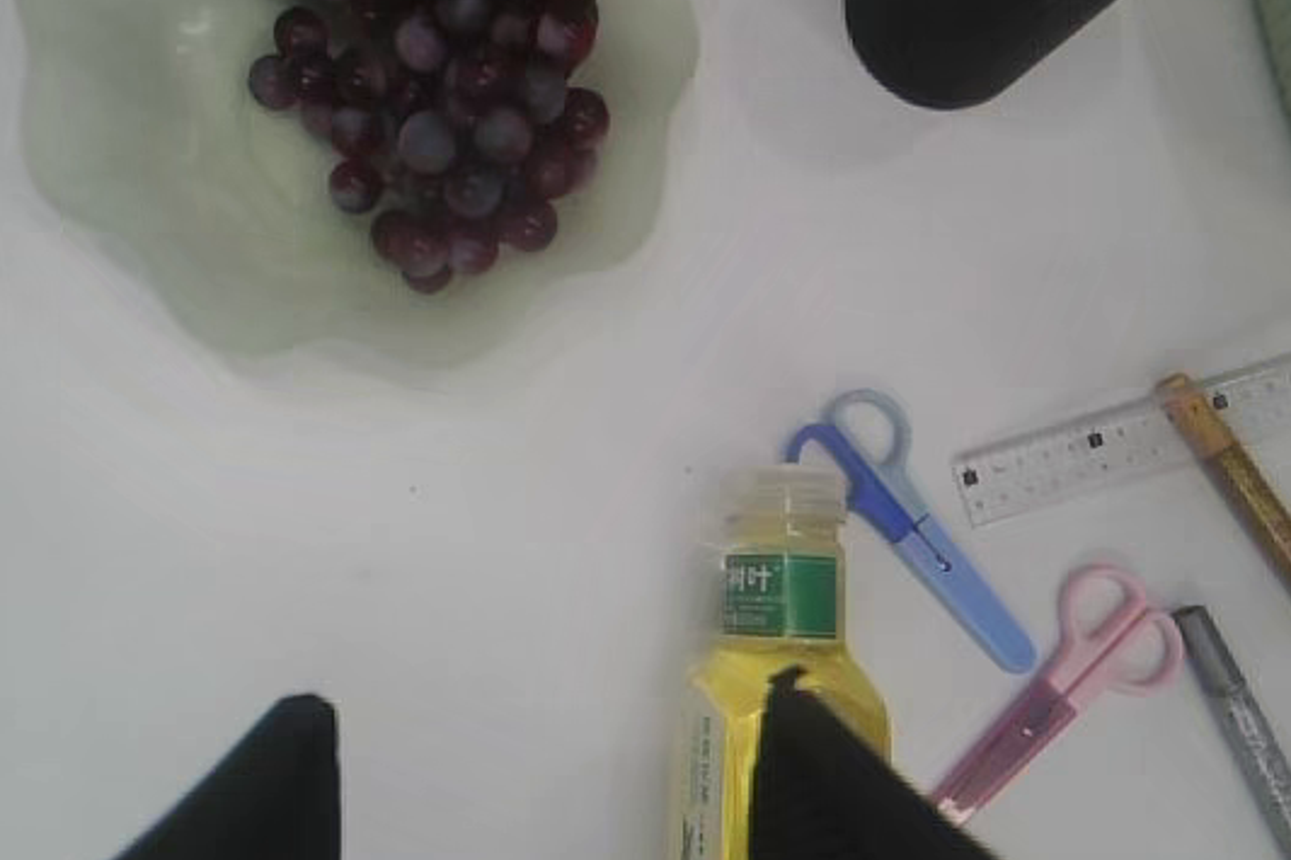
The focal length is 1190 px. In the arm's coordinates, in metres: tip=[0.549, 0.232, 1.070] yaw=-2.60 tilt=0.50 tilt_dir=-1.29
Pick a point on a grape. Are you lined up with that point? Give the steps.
Grape: pixel (442, 127)
Going straight down, the gripper lands at: (414, 650)
Error right in the image ≈ 0.002 m
Error up in the image ≈ 0.164 m
Image right, in the arm's axes = (cos(yaw), sin(yaw)) = (cos(-2.60), sin(-2.60)) = (-0.857, -0.516)
Image up, in the arm's axes = (-sin(yaw), cos(yaw)) = (0.516, -0.857)
Move = error right × image right + error up × image up = 0.002 × (-0.857, -0.516) + 0.164 × (0.516, -0.857) = (0.083, -0.142) m
New position = tip + move = (0.549, 0.232) + (0.083, -0.142) = (0.632, 0.090) m
Length of the move = √(0.083² + (-0.142)²) = 0.164 m
Lined up (within 0.02 m)? 0.164 ≥ 0.02, so no
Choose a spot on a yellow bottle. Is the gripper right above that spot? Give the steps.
Yellow bottle: pixel (732, 725)
Going straight down, the gripper lands at: (414, 650)
Error right in the image ≈ 0.099 m
Error up in the image ≈ -0.021 m
Image right, in the arm's axes = (cos(yaw), sin(yaw)) = (cos(-2.60), sin(-2.60)) = (-0.857, -0.516)
Image up, in the arm's axes = (-sin(yaw), cos(yaw)) = (0.516, -0.857)
Move = error right × image right + error up × image up = 0.099 × (-0.857, -0.516) + (-0.021) × (0.516, -0.857) = (-0.096, -0.033) m
New position = tip + move = (0.549, 0.232) + (-0.096, -0.033) = (0.453, 0.199) m
Length of the move = √((-0.096)² + (-0.033)²) = 0.102 m
Lined up (within 0.02 m)? 0.102 ≥ 0.02, so no
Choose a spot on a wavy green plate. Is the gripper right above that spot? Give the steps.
Wavy green plate: pixel (165, 192)
Going straight down, the gripper lands at: (414, 650)
Error right in the image ≈ -0.089 m
Error up in the image ≈ 0.155 m
Image right, in the arm's axes = (cos(yaw), sin(yaw)) = (cos(-2.60), sin(-2.60)) = (-0.857, -0.516)
Image up, in the arm's axes = (-sin(yaw), cos(yaw)) = (0.516, -0.857)
Move = error right × image right + error up × image up = -0.089 × (-0.857, -0.516) + 0.155 × (0.516, -0.857) = (0.156, -0.087) m
New position = tip + move = (0.549, 0.232) + (0.156, -0.087) = (0.705, 0.145) m
Length of the move = √(0.156² + (-0.087)²) = 0.179 m
Lined up (within 0.02 m)? 0.179 ≥ 0.02, so no
